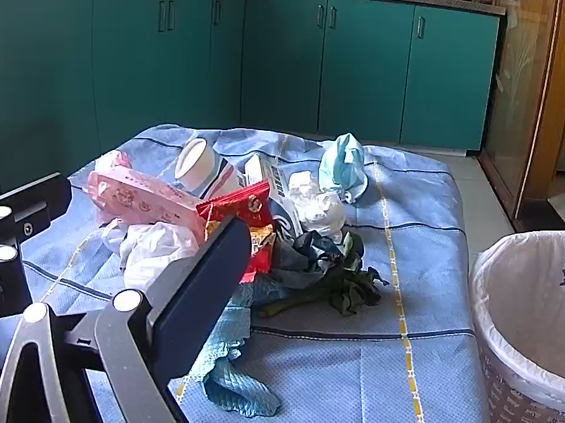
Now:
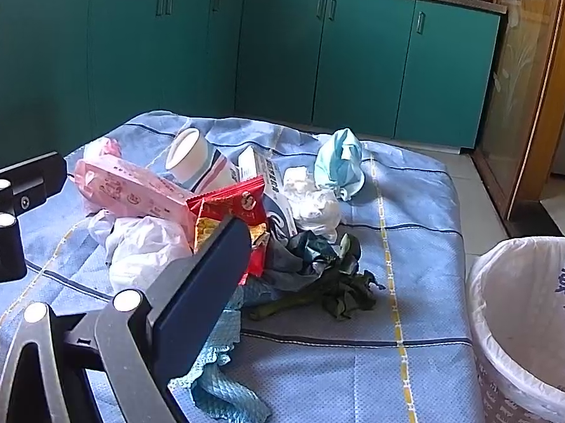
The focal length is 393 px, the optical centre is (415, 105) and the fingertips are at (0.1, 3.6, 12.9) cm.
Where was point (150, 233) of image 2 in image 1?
[162, 238]
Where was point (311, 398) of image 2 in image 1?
[318, 389]
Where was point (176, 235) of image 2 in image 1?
[186, 238]
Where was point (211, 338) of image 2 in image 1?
[217, 336]
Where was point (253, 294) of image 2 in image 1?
[262, 292]
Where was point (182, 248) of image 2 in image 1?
[192, 251]
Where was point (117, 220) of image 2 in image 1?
[130, 227]
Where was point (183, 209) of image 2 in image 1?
[193, 214]
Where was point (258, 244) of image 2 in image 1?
[265, 244]
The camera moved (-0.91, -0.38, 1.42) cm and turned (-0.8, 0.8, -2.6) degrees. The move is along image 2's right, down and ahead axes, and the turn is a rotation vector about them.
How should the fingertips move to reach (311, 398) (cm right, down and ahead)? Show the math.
Match in image 1: (318, 389)
Lens distortion: too large to triangulate
Depth by eye ≈ 19.0 cm
Right of the camera ≈ -6.6 cm
Down from the camera ≈ 18.6 cm
From the fingertips = (right, down, depth) - fingertips = (-6.6, 18.6, 19.0) - (0.1, 3.6, 12.9) = (-6.7, 15.0, 6.1) cm
Between the fingers? no
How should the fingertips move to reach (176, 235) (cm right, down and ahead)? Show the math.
Match in image 1: (186, 238)
Lens distortion: too large to triangulate
Depth by eye ≈ 24.0 cm
Right of the camera ≈ -17.8 cm
Down from the camera ≈ 9.7 cm
From the fingertips = (right, down, depth) - fingertips = (-17.8, 9.7, 24.0) - (0.1, 3.6, 12.9) = (-17.9, 6.1, 11.1) cm
Between the fingers? no
